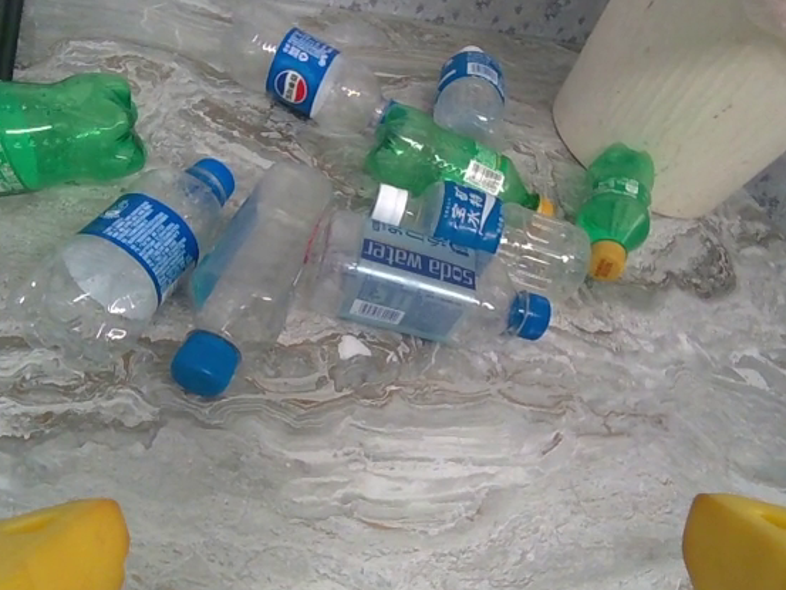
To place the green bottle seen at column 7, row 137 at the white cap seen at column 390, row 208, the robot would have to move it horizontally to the right in the image.
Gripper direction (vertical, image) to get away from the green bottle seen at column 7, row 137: down.
